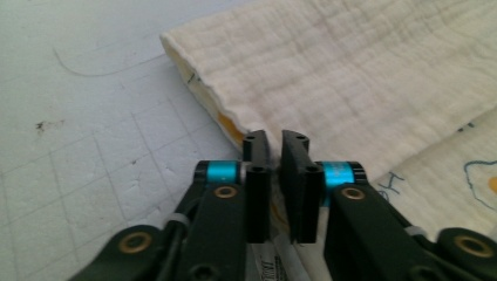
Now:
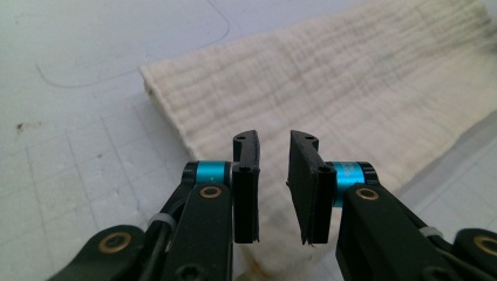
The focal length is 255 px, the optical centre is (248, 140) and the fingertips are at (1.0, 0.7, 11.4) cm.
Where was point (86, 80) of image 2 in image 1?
[111, 67]
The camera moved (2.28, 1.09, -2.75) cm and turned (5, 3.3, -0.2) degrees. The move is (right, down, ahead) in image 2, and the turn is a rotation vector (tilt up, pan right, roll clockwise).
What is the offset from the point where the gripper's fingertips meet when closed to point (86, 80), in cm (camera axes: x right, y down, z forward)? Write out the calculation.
Match in image 1: (111, 67)
Lens distortion: small
Corrected for the turn = (111, 67) rotated by (-5, -3.3, 0.2) degrees = (95, 88)
Parallax in x = 95 - 86 = 9 px, too small to triangulate
Depth ≈ 16.8 cm
Right of the camera = (x - centre x) × depth / focal length = (86 - 248) × 16.8 / 255 = -10.7 cm
Down from the camera = (y - centre y) × depth / focal length = (80 - 140) × 16.8 / 255 = -4.0 cm
Offset = (right, down, depth) - fingertips = (-10.7, -4.0, 16.8) - (1.0, 0.7, 11.4) = (-11.7, -4.7, 5.4) cm
Between the fingers? no
